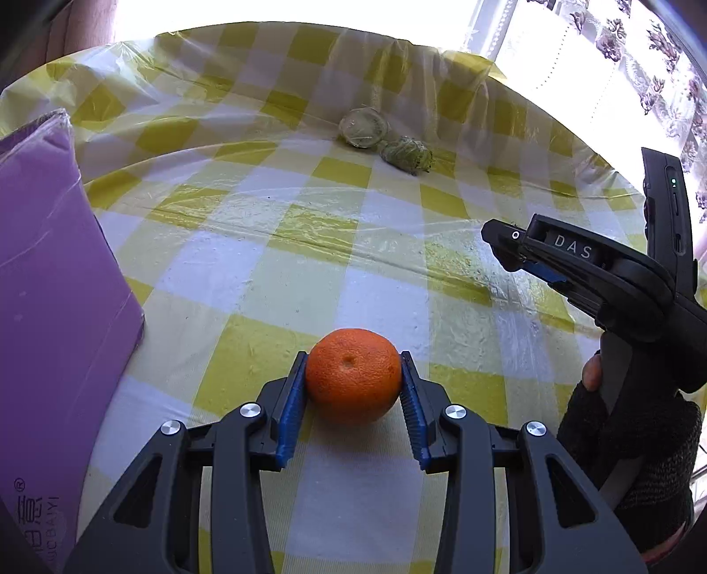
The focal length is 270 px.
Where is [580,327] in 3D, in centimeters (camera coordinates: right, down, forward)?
(22.9, 3.5, 20.6)

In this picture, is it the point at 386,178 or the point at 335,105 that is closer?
the point at 386,178

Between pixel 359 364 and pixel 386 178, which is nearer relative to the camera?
pixel 359 364

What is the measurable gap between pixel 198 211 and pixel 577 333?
0.358m

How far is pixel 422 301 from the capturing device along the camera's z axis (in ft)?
0.579

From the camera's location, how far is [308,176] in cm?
24.5

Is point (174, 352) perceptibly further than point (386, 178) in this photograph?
No

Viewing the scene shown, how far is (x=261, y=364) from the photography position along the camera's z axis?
125 millimetres

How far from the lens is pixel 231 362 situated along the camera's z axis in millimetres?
122

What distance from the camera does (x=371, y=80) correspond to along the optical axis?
0.936 ft

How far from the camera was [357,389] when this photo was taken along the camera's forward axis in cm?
9.5

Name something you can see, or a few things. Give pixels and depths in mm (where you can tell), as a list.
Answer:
- yellow-checked tablecloth (287, 274): 164 mm
- orange (352, 375): 97 mm
- purple box (53, 309)

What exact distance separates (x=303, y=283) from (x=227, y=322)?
5.1 cm

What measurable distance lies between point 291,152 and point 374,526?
1.086ft

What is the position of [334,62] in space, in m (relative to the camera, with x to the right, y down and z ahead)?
(-0.028, -0.308, 0.265)

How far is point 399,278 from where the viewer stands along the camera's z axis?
184 mm

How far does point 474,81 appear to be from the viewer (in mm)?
274

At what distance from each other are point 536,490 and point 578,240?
10.5 cm
